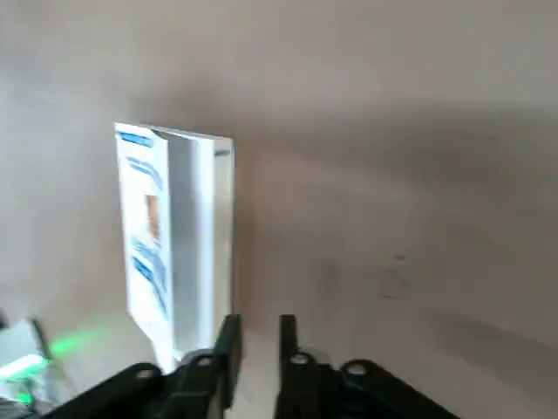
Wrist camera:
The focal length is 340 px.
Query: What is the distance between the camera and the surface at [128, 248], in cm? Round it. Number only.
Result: 38
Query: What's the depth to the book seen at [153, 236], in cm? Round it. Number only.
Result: 33
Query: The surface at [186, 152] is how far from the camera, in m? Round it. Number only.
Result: 0.27
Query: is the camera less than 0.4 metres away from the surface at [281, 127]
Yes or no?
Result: Yes
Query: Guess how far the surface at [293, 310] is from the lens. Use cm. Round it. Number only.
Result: 27
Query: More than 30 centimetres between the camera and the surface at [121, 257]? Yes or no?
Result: Yes
